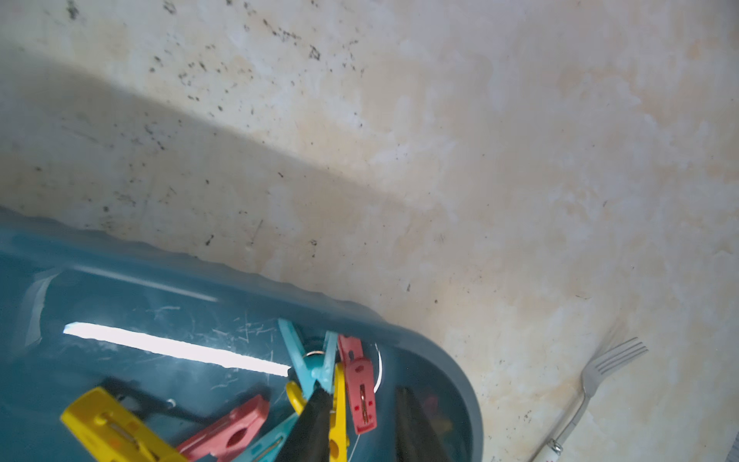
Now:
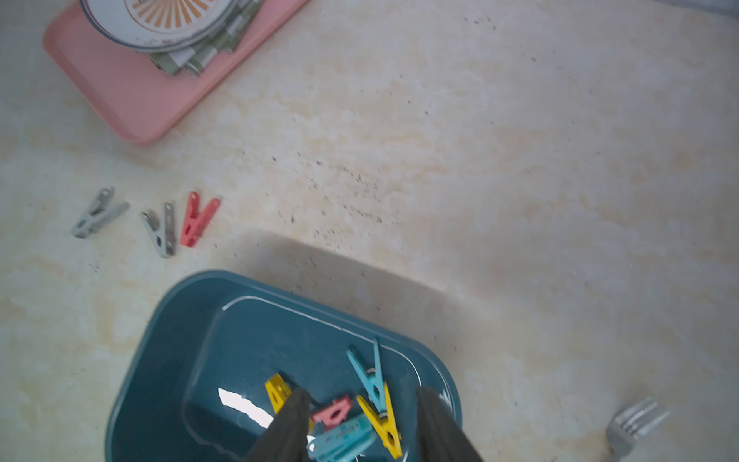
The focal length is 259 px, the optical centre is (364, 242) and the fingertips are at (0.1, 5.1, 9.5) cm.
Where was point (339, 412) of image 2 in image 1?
[244, 433]
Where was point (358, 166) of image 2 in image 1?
out of view
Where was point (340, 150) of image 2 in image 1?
out of view
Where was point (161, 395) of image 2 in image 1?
out of view
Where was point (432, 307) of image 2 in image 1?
[407, 238]
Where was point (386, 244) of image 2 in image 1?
[330, 112]
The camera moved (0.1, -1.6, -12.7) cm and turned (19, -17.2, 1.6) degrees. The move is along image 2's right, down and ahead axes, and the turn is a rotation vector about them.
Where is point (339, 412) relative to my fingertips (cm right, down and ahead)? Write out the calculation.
In image 1: (244, 433)
Lens distortion: small
With the camera's turn undone = (244, 433) rotated by (-19, 17.2, -1.6) degrees = (311, 584)
Shift in y = 584 - 412 = 172 px
Pixels from centre = 584 - 242 = 342 px
Depth = (focal length × move down - pixels from centre × move ahead) / shift = (259 × (-1.6) - 342 × (-12.7)) / 172 = (-414.4 - (-4343.4)) / 172 = 3929 / 172 = 22.8 cm
Right of the camera ≈ -2.2 cm
Down from the camera ≈ 14.0 cm
Offset = (right, down, depth) - fingertips = (-2.2, 14.0, 22.8) - (0.1, 5.1, 9.5) = (-2.3, 8.9, 13.3) cm
Would closing now pinch that exact spot? no
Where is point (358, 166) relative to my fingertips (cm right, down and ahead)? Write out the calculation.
In image 1: out of view, so can't triangulate
Depth ≈ 28.3 cm
Right of the camera ≈ -0.6 cm
Down from the camera ≈ -7.7 cm
Offset = (right, down, depth) - fingertips = (-0.6, -7.7, 28.3) - (0.1, 5.1, 9.5) = (-0.7, -12.8, 18.8) cm
Would closing now pinch that exact spot? no
